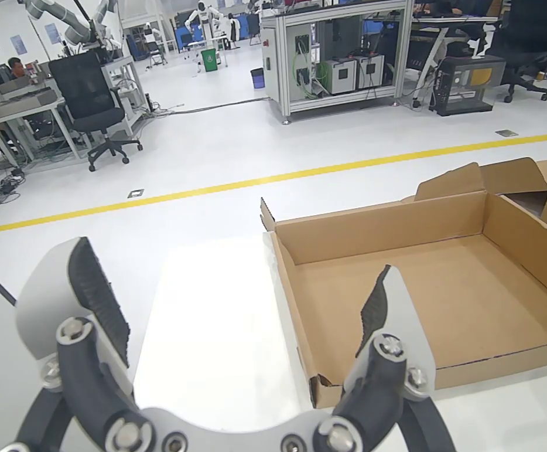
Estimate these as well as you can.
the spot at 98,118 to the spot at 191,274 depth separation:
2.2 m
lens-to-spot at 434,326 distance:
0.3 m
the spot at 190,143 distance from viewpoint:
3.0 m
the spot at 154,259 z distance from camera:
1.5 m
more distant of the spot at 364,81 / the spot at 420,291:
the spot at 364,81
